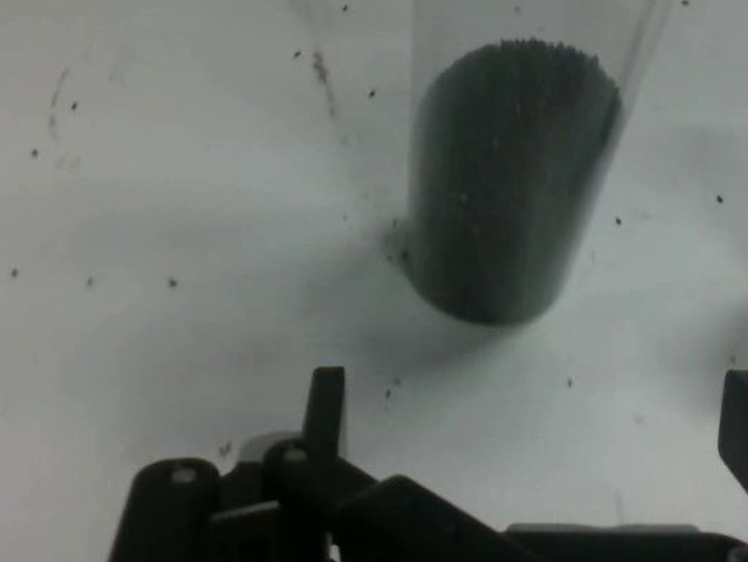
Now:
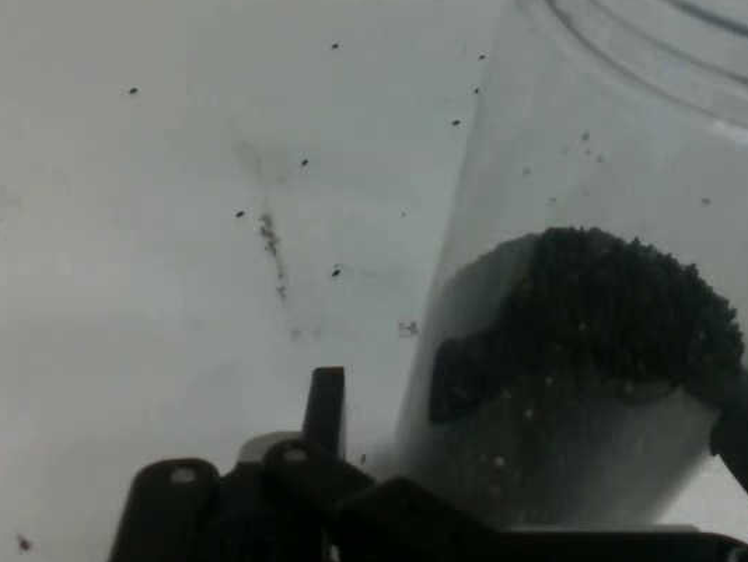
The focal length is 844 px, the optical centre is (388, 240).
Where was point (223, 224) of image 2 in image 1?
[284, 63]
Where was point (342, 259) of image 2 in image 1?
[376, 83]
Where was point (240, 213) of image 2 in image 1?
[297, 53]
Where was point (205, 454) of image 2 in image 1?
[284, 225]
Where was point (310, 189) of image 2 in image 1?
[350, 30]
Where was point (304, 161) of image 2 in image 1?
[344, 7]
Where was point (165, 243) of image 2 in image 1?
[242, 79]
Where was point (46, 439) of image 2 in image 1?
[176, 219]
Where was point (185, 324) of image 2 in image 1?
[262, 138]
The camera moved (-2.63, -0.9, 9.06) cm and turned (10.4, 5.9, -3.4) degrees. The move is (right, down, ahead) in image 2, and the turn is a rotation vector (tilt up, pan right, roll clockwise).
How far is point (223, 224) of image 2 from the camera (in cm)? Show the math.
In image 1: (284, 63)
Lens distortion: small
With the camera's turn undone = (284, 63) rotated by (-10.4, -5.9, 3.4) degrees = (204, 209)
Shift in x = 204 - 223 = -19 px
Pixels from centre = 204 - 388 = -184 px
Depth = (focal length * move right - pixels from centre * move ahead) / shift = (844 * (-2.63) - (-184) * 9.06) / (-19) = (-2219.72 - (-1667.04)) / (-19) = -552.68 / (-19) = 29.1 cm
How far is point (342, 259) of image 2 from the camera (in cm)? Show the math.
In image 1: (376, 83)
Lens distortion: small
With the camera's turn undone = (376, 83) rotated by (-10.4, -5.9, 3.4) degrees = (294, 235)
Shift in x = 294 - 342 = -48 px
Pixels from centre = 294 - 388 = -94 px
Depth = (focal length * move right - pixels from centre * move ahead) / shift = (844 * (-2.63) - (-94) * 9.06) / (-48) = (-2219.72 - (-851.64)) / (-48) = -1368.08 / (-48) = 28.5 cm
